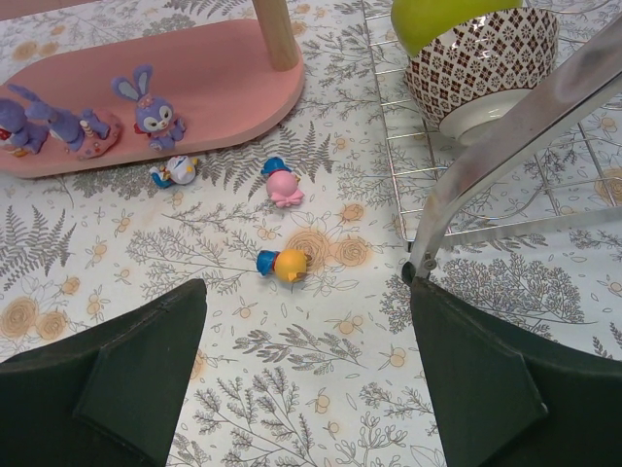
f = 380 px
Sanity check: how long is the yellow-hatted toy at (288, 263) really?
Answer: Taking its longest dimension, the yellow-hatted toy at (288, 263) measures about 4.4 cm.
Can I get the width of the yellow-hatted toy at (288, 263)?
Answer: A gripper closing on the yellow-hatted toy at (288, 263) needs an opening of about 2.5 cm.
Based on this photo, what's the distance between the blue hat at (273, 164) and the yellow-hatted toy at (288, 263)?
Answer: The vector from the blue hat at (273, 164) to the yellow-hatted toy at (288, 263) has a length of 10.5 cm.
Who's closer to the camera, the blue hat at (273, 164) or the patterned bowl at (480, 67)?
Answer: Comparing how far the blue hat at (273, 164) and the patterned bowl at (480, 67) are from the camera, the nearer is the patterned bowl.
